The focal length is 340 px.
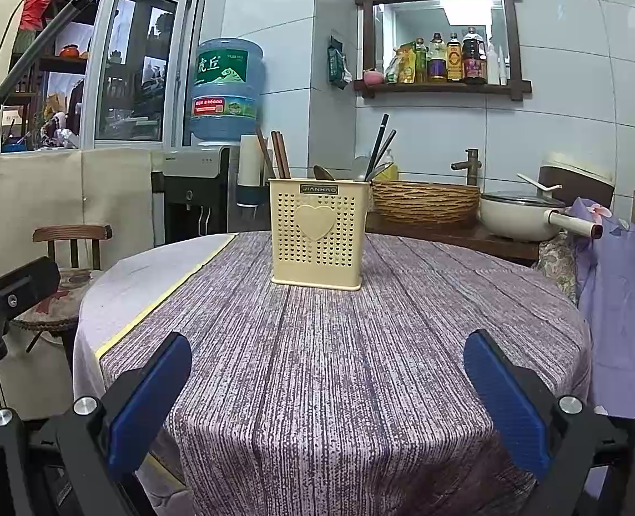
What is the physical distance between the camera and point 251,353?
0.311 m

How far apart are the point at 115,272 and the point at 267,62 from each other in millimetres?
1065

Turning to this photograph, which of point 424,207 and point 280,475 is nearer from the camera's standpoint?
point 280,475

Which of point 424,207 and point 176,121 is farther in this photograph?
point 176,121

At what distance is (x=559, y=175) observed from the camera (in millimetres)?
911

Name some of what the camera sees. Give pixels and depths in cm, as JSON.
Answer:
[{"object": "round table", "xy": [338, 367], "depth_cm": 29.4}, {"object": "basket", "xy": [427, 203], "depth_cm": 99.4}, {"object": "cream perforated utensil holder", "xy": [317, 233], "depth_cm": 48.1}]

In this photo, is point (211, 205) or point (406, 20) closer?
point (211, 205)

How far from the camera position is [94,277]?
2.525 ft

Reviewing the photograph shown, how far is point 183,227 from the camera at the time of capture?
1219mm

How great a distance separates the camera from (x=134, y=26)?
3.191 ft

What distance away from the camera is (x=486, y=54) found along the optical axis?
1.054 m

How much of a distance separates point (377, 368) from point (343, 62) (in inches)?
49.84

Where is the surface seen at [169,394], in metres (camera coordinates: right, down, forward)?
(-0.047, 0.044, 0.096)

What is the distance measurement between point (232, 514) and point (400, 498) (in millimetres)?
134

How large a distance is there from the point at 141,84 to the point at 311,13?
729 mm

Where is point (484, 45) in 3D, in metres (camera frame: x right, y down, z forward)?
(0.663, -0.836, 1.047)

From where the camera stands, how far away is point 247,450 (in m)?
0.199

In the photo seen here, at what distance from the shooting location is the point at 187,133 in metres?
1.288
